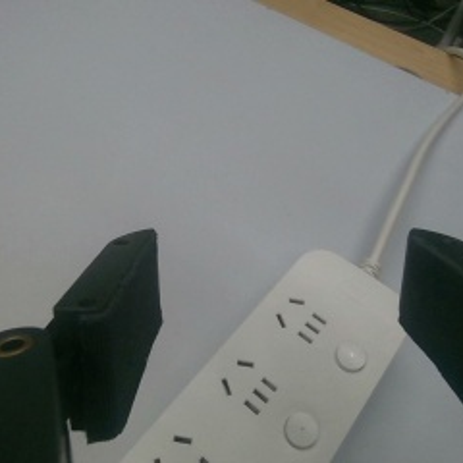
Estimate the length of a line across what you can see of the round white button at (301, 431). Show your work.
Physical span: about 1.3 cm
Endpoints: (286, 431), (317, 431)
Span in the image = 317 - 286 = 31 px
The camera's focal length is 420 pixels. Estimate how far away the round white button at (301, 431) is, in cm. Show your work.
Distance = focal length * physical span / span in the image = 420 * 1.3 / 31 = 17.6 cm
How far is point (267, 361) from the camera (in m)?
0.194
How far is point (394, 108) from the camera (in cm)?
35.9
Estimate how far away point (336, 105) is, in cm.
35.5
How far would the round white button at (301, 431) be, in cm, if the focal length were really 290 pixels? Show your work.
Distance = focal length * physical span / span in the image = 290 * 1.3 / 31 = 12.2 cm
